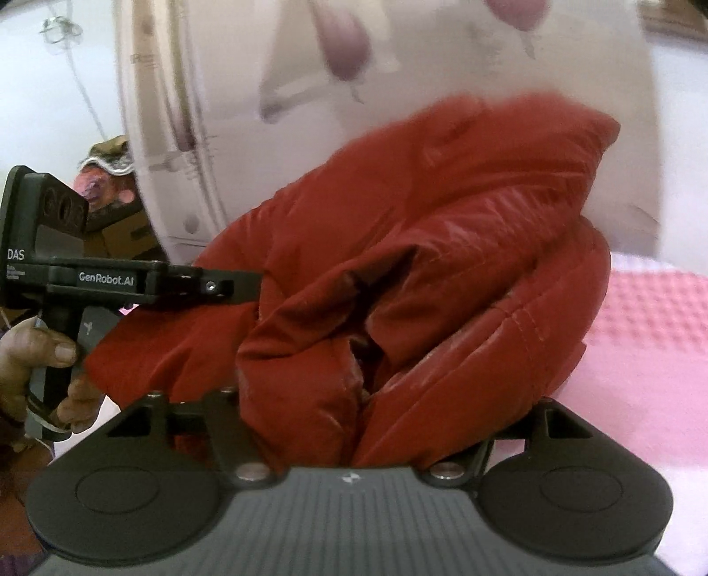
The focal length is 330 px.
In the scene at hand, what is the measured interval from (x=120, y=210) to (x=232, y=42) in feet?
2.42

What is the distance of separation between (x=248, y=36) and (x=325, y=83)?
238 mm

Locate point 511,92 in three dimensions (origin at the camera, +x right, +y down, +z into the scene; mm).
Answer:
(199, -252, 325)

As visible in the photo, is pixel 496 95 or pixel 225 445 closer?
pixel 225 445

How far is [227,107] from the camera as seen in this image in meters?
0.64

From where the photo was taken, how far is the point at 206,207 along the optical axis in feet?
2.71

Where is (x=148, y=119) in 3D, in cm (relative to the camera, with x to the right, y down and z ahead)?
(-70.3, -60.4, 87.5)

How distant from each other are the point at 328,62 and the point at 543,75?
1.019 feet

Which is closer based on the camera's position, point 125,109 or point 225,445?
point 225,445

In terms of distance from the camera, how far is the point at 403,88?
403mm

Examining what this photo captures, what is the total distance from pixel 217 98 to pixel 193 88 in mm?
94

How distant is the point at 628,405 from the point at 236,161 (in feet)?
2.71

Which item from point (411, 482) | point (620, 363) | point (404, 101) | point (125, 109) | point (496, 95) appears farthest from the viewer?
point (125, 109)

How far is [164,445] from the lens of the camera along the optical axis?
0.191 ft

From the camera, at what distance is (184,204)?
101.4 cm

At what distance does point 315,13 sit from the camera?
374mm

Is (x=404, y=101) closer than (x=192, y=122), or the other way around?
(x=404, y=101)

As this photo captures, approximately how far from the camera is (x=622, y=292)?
0.31m

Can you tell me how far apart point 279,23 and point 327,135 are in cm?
26.9

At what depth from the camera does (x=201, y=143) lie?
724 millimetres

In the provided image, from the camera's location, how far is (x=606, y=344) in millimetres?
260

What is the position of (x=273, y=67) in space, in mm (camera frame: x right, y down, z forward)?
(-157, -454, 541)

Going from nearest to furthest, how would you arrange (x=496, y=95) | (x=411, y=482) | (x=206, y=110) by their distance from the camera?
(x=411, y=482) → (x=496, y=95) → (x=206, y=110)
